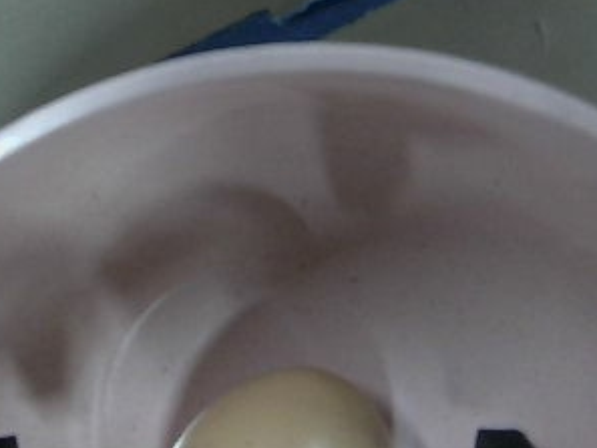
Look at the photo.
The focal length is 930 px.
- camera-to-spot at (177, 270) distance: 17.5 cm
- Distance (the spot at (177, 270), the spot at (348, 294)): 3.3 cm
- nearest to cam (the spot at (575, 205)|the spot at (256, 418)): The spot at (575, 205)
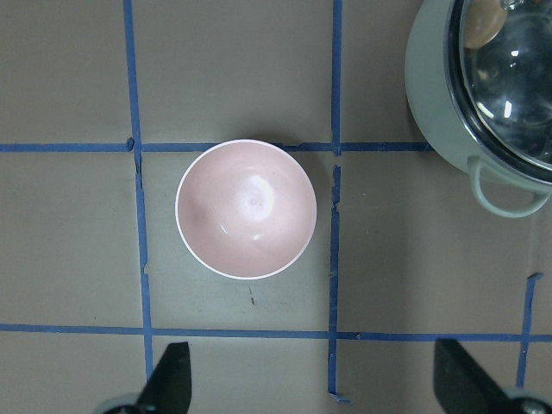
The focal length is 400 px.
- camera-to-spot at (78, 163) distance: 48.8 cm
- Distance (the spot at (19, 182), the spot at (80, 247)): 11.0 cm
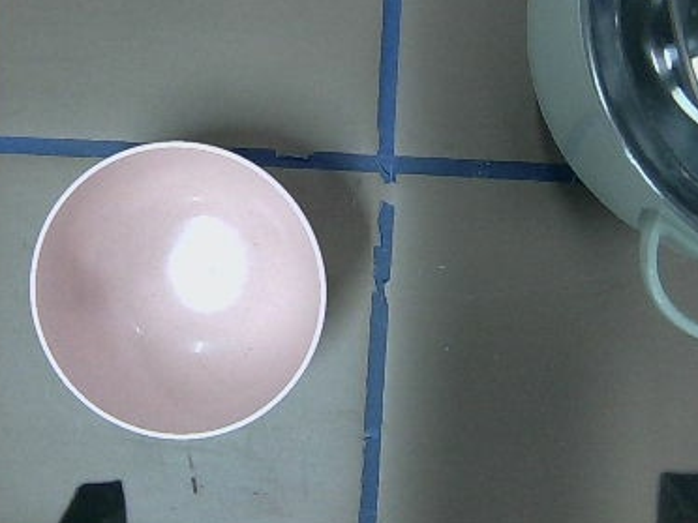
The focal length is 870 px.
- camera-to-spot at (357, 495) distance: 51.3 cm
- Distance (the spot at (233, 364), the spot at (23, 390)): 13.4 cm
